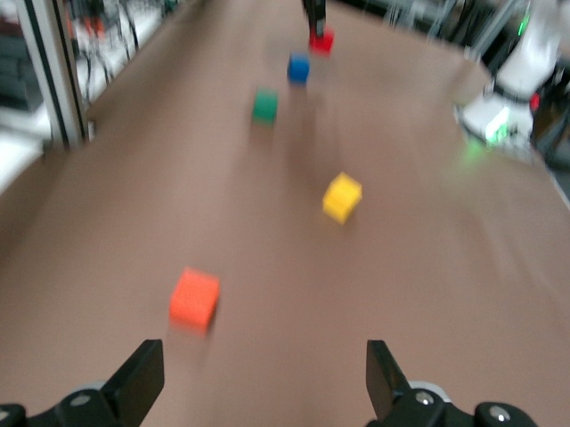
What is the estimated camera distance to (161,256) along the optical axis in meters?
0.510

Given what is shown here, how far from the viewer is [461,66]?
4.760ft

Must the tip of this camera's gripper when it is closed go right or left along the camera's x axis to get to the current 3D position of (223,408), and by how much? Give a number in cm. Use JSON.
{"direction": "left", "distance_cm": 6.5}

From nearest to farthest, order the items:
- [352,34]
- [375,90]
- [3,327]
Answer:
[3,327] < [375,90] < [352,34]

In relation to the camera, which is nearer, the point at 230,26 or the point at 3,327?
the point at 3,327

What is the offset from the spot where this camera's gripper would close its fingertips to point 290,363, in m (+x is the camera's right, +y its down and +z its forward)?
(0.014, 0.133, 0.296)

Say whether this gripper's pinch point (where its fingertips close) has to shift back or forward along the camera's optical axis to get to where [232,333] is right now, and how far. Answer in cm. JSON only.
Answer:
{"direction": "forward", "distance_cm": 30.1}

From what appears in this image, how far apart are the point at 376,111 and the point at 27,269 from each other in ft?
2.885

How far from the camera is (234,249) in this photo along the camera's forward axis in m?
0.552

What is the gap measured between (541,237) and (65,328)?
0.947 meters

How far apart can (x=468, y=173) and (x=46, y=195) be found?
3.022ft

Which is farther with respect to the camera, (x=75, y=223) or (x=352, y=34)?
(x=352, y=34)

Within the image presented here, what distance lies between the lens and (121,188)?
22.48 inches

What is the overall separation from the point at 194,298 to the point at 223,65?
71.0cm

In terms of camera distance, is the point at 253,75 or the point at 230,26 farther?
the point at 230,26

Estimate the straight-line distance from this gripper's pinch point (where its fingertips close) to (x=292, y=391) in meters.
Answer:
0.317

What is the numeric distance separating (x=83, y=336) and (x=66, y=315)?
1.45 inches

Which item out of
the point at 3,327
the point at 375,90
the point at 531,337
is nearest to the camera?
the point at 3,327

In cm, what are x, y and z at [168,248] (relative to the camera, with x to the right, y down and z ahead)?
(-18.0, 4.8, 52.2)

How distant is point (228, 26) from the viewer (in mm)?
1094

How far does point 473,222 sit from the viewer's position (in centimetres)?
76.6

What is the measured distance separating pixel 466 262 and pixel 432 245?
7.3 centimetres

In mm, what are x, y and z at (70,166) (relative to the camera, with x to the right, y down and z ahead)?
(-363, -84, 571)

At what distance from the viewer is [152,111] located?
2.358ft

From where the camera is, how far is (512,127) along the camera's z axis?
1.014m

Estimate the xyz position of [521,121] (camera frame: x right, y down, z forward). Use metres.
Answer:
(0.685, -0.282, 1.004)

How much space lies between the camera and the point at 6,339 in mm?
391
